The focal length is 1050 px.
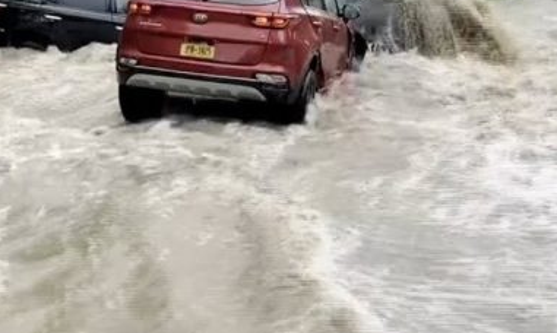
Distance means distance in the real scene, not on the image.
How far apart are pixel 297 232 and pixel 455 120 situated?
481 centimetres

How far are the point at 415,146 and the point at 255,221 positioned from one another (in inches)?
121

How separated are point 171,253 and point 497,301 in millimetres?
1878

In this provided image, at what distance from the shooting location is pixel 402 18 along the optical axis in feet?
53.9

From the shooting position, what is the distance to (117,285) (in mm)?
5525

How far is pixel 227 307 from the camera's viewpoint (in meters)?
5.26

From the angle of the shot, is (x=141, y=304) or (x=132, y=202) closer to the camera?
(x=141, y=304)

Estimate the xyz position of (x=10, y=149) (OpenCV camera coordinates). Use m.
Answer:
(-2.23, -0.14, 8.69)

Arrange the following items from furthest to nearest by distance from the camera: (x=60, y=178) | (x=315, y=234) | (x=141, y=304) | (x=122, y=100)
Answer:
(x=122, y=100), (x=60, y=178), (x=315, y=234), (x=141, y=304)

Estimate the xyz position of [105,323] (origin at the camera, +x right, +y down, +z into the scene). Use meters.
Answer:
(-0.82, 0.74, 5.00)

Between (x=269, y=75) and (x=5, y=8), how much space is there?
20.0 ft

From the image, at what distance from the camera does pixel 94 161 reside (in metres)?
8.37

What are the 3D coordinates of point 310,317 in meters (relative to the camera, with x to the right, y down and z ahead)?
(0.15, 0.73, 5.11)

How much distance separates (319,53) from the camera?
420 inches

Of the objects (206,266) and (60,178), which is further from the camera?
(60,178)

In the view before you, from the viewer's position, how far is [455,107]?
11879 mm

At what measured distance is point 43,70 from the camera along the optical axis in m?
13.0

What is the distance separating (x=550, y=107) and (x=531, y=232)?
18.5ft

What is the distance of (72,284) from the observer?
5524mm

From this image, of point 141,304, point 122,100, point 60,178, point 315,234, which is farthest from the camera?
point 122,100

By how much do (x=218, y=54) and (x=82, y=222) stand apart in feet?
10.8

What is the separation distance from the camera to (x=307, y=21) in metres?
10.2

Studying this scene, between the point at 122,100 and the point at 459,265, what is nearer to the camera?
the point at 459,265
